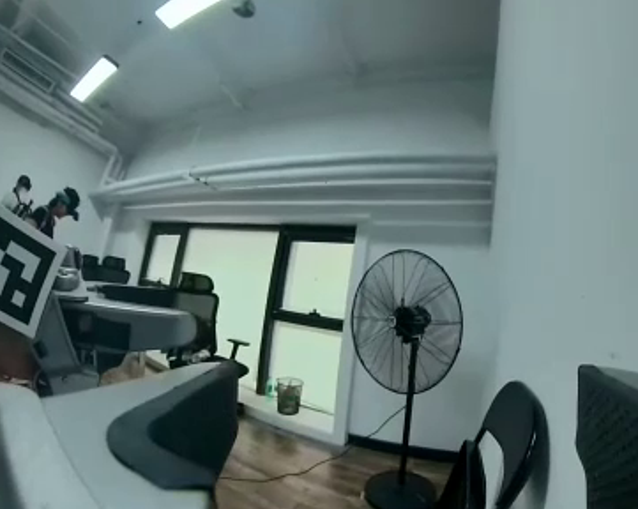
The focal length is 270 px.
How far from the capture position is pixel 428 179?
1705 mm

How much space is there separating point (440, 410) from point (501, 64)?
219.9 centimetres

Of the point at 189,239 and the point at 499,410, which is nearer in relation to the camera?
the point at 499,410

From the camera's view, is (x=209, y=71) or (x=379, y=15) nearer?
(x=379, y=15)

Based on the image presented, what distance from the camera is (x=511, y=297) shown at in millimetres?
842

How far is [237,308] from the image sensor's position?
2.928 m

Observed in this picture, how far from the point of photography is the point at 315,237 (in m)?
2.587

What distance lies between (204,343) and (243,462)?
110.7 centimetres

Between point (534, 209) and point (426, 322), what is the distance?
2.830 ft

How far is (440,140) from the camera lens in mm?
1811

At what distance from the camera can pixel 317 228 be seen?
260.0 centimetres

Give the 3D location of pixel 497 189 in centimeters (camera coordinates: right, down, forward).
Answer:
(102.9, -38.6, 130.6)

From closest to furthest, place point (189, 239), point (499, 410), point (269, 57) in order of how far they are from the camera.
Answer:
point (499, 410) → point (269, 57) → point (189, 239)

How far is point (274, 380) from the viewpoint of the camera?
2541mm

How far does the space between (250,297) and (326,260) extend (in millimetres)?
947

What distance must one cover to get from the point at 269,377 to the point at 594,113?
2884 mm

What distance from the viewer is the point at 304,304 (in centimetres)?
255.0

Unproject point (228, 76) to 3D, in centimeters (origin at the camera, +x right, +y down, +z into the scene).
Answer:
(-109.6, -192.5, 271.2)

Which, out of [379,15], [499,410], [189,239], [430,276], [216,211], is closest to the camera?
[499,410]

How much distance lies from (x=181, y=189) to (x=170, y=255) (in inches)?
44.29

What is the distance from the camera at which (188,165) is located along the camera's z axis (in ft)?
10.698

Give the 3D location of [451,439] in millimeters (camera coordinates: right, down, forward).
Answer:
(820, 1288, 1468)
